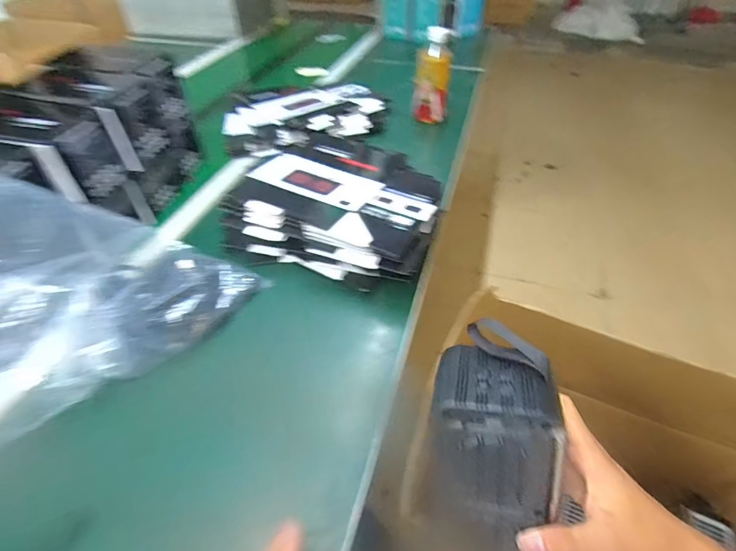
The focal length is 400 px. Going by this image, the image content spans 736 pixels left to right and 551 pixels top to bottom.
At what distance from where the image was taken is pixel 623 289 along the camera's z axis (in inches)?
59.64

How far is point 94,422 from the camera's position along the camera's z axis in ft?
1.436

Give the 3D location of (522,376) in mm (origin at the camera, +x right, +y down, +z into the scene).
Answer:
(116, 76, 299)

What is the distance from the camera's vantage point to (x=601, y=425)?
2.749 ft

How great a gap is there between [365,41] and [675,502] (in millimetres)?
1686

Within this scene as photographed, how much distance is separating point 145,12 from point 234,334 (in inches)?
66.14

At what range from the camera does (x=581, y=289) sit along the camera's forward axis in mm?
1613

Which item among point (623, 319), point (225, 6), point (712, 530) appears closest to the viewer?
point (712, 530)

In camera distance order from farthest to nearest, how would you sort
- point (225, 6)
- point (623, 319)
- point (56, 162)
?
point (623, 319) → point (225, 6) → point (56, 162)

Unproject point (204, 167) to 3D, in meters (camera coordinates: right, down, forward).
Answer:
(-0.346, -0.228, 0.842)

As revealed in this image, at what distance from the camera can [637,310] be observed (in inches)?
60.09

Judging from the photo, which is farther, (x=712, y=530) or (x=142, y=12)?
(x=142, y=12)

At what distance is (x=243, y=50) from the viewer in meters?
1.468

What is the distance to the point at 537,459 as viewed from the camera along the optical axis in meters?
0.272

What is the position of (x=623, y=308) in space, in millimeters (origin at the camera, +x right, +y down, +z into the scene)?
(990, 129, 1545)

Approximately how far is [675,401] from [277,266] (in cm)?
72.6

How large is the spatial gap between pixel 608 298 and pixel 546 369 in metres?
1.504

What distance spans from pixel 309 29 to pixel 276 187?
147.0 cm

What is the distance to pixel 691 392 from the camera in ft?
2.189

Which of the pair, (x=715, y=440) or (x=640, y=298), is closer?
(x=715, y=440)

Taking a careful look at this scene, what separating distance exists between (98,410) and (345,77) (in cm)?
115.6

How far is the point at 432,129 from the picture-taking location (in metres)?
0.974

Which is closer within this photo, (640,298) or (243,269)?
(243,269)
